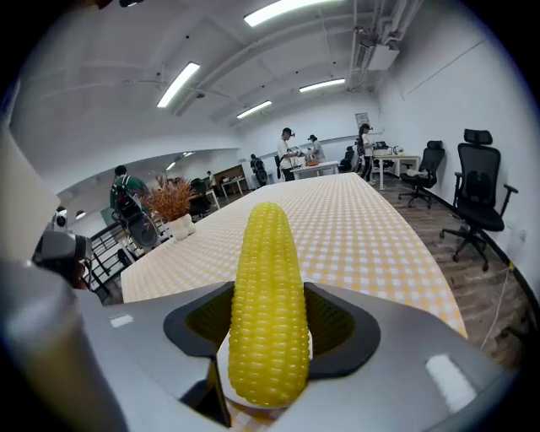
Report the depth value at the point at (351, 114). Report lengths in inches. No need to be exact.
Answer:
approximately 121 in
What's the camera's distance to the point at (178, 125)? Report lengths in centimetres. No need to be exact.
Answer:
approximately 268 cm
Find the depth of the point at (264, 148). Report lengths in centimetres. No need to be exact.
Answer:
approximately 478 cm
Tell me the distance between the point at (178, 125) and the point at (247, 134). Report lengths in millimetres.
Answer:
approximately 2787 mm
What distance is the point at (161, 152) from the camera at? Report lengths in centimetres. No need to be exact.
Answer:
approximately 243 cm
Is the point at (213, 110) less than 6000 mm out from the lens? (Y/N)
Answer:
Y
